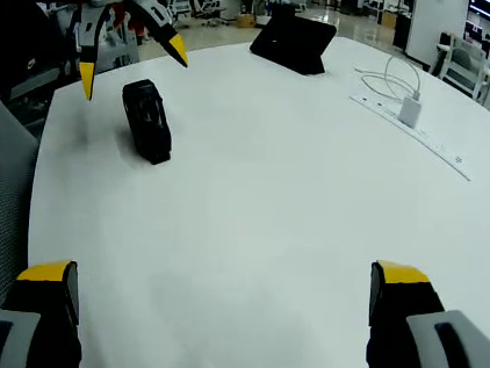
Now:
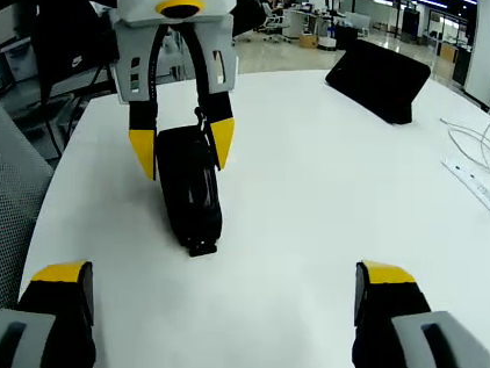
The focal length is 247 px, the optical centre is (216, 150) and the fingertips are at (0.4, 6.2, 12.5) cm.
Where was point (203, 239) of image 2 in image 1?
[160, 152]
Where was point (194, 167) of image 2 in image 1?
[149, 100]
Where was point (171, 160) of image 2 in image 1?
[134, 98]
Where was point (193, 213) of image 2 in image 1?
[151, 132]
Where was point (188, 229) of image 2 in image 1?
[148, 145]
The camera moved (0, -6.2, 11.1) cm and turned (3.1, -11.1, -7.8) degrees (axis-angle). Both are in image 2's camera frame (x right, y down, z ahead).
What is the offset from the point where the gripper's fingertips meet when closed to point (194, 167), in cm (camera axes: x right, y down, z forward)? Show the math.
In image 1: (149, 100)
Lens distortion: small
With the camera's turn undone = (149, 100) rotated by (-3.1, 11.1, 7.8) degrees = (205, 110)
Shift in y = 110 - 167 = -57 px
Pixels from centre = 110 - 150 = -40 px
Depth = (focal length * move down - pixels from centre * move ahead) / shift = (247 * (-6.2) - (-40) * 11.1) / (-57) = (-1531.4 - (-444)) / (-57) = -1087.4 / (-57) = 19.1 cm
Right of the camera = (x - centre x) * depth / focal length = (194 - 216) * 19.1 / 247 = -1.7 cm
Down from the camera = (y - centre y) * depth / focal length = (167 - 150) * 19.1 / 247 = 1.3 cm
From the fingertips = (right, down, depth) - fingertips = (-1.7, 1.3, 19.1) - (0.4, 6.2, 12.5) = (-2.1, -4.9, 6.6) cm
Between the fingers? no
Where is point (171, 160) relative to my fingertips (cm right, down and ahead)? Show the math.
In image 1: (134, 98)
Lens distortion: too large to triangulate
Depth by eye: about 18.5 cm
Right of the camera = (x - centre x) * depth / focal length = (171 - 216) * 18.5 / 247 = -3.4 cm
Down from the camera = (y - centre y) * depth / focal length = (160 - 150) * 18.5 / 247 = 0.7 cm
From the fingertips = (right, down, depth) - fingertips = (-3.4, 0.7, 18.5) - (0.4, 6.2, 12.5) = (-3.8, -5.5, 6.0) cm
Between the fingers? no
